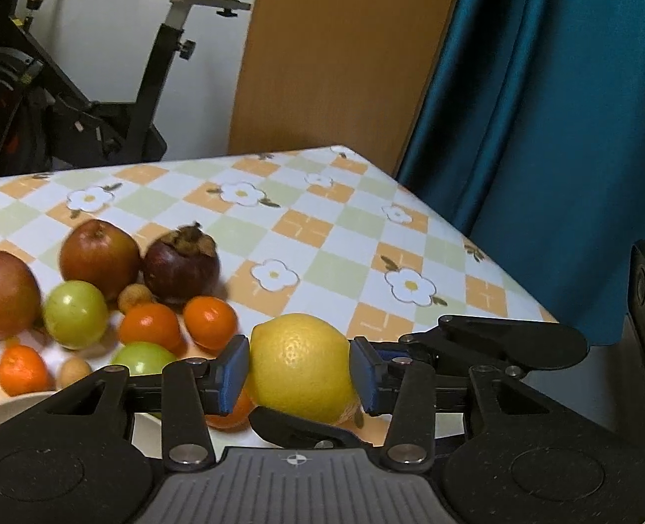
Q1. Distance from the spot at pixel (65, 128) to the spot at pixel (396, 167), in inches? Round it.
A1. 37 inches

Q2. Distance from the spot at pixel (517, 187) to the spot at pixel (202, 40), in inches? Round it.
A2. 39 inches

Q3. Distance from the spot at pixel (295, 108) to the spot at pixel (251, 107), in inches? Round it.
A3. 3 inches

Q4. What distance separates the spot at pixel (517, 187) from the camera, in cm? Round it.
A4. 48 centimeters

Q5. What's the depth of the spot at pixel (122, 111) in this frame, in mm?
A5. 845 millimeters

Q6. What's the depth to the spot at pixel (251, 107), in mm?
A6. 585 millimeters

